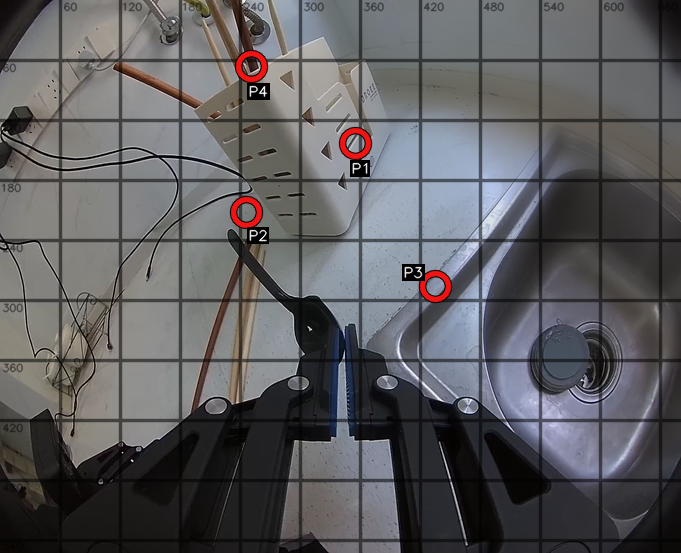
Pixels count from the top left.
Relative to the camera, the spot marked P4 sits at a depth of 5.3 in.
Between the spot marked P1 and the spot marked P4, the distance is 5.7 in.
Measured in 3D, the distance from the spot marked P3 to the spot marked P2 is 12.1 in.
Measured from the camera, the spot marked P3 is 7.2 in away.
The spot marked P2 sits 14.9 in from the camera.
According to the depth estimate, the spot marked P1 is 10.1 in from the camera.
